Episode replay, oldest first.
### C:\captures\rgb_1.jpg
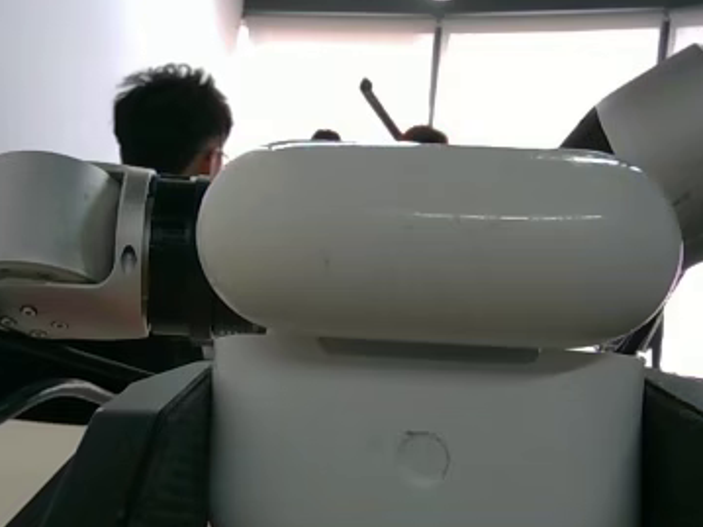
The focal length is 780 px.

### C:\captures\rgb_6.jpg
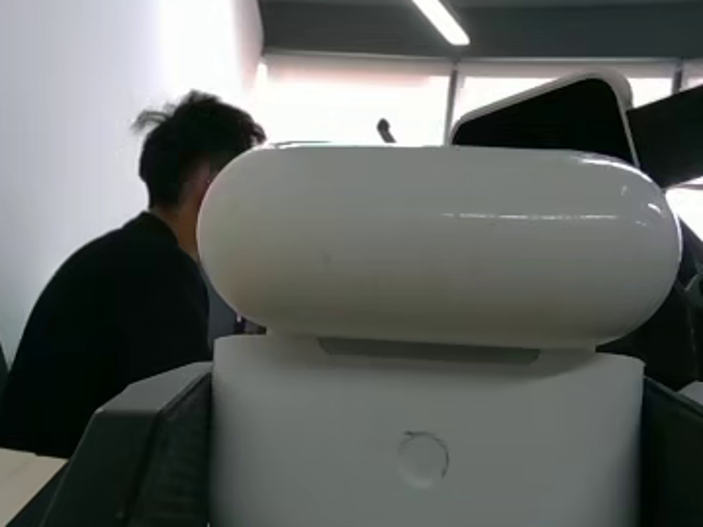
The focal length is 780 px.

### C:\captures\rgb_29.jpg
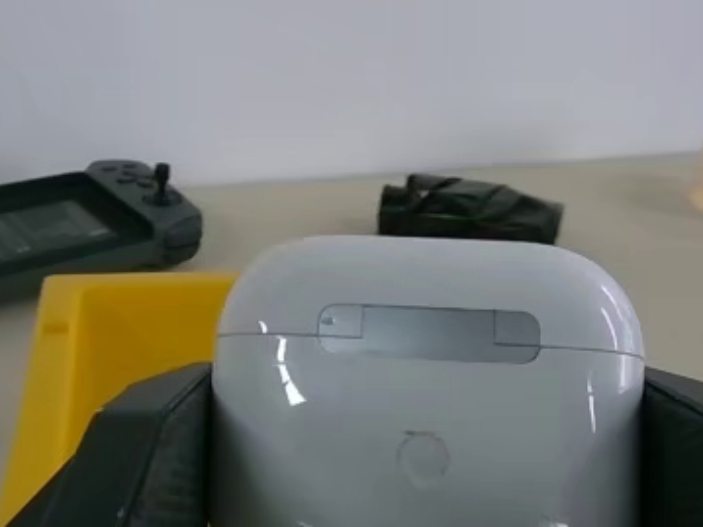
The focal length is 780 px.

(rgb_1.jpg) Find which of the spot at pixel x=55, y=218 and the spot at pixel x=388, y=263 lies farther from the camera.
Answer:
spot at pixel x=55, y=218
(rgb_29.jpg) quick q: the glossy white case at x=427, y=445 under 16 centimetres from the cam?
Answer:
yep
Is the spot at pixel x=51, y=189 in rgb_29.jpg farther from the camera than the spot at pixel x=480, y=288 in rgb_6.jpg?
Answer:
yep
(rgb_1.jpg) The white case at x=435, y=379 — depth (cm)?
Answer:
8.6
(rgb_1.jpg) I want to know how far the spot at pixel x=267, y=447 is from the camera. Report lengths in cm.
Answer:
8.7
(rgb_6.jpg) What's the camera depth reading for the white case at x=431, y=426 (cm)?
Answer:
8.7
